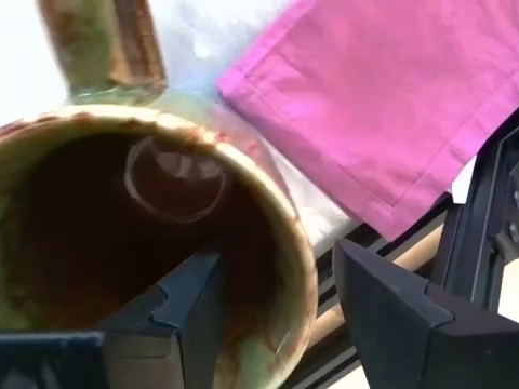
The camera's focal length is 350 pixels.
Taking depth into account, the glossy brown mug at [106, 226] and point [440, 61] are 18.9 cm apart.
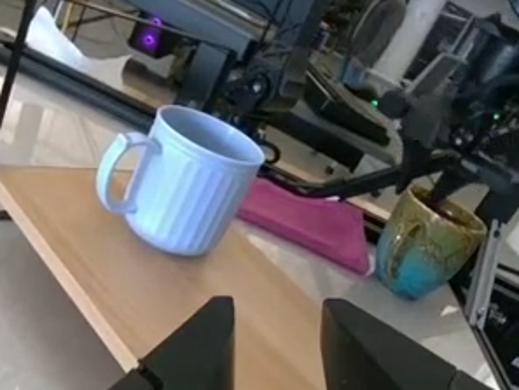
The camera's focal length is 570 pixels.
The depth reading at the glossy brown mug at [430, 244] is 65.9 cm.
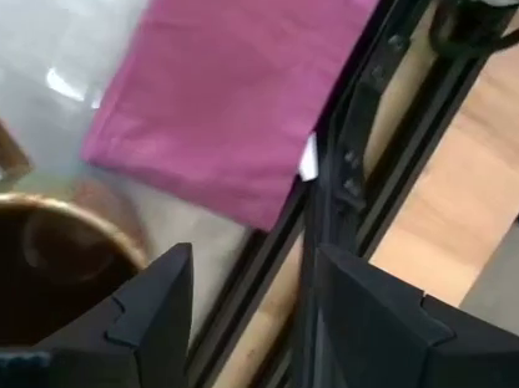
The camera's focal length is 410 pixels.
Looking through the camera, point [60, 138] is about 23.9 cm away.
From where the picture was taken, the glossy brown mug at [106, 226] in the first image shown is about 17.6 cm away.
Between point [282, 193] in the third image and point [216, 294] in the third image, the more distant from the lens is point [216, 294] in the third image.
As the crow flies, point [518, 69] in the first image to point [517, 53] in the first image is 0.8 cm.
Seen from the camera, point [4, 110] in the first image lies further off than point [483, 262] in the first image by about 3.1 cm.
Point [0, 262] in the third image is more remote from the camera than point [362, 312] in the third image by 14.0 cm.
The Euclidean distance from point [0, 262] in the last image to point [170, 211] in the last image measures 10.3 cm.
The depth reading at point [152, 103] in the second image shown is 83.3 cm.
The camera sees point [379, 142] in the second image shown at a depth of 108.3 cm.
